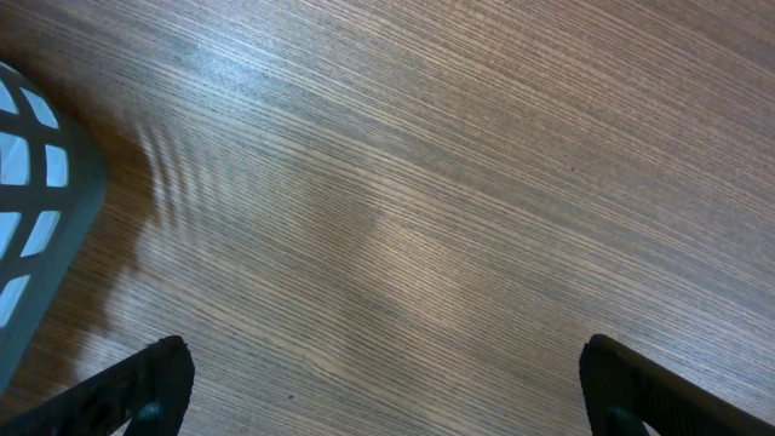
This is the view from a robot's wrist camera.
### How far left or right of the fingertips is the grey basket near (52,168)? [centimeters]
14.0 cm left

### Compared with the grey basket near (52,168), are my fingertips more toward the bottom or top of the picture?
bottom

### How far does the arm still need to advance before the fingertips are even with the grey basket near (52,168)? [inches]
3.3 in

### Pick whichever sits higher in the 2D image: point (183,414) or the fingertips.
the fingertips

